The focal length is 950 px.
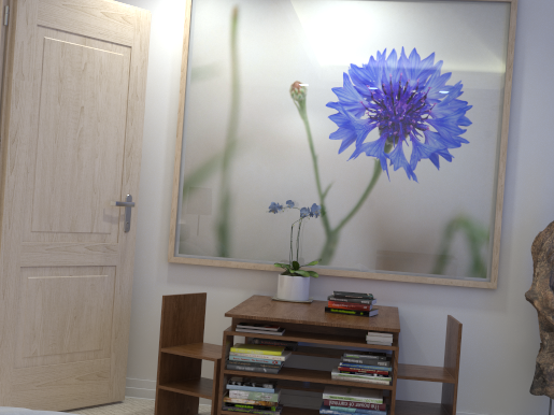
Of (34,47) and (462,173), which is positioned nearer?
(34,47)

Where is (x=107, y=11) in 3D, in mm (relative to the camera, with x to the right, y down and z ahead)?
(-830, -959, 4622)

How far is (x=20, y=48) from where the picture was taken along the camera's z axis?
4.22m

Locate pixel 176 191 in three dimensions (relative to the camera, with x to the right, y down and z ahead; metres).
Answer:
(-0.52, -0.08, 4.97)

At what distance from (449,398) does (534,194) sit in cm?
115

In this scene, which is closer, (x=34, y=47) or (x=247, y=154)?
(x=34, y=47)

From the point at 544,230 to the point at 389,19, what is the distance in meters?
1.30

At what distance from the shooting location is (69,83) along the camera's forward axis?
446 centimetres

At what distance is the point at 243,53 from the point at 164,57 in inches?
16.8

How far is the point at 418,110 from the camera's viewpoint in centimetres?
485

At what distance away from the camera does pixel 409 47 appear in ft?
15.9

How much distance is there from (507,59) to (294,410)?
2.04 meters

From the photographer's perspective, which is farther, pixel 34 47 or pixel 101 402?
pixel 101 402

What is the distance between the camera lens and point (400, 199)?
191 inches

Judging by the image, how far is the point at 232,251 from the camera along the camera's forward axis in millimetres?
4954

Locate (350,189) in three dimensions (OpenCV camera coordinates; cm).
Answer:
(37, -9, 489)

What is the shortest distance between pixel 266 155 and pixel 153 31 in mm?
894

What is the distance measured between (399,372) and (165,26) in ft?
7.09

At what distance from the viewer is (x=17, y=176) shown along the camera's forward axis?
4.25 metres

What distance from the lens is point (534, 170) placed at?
479 cm

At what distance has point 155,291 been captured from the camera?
501 centimetres
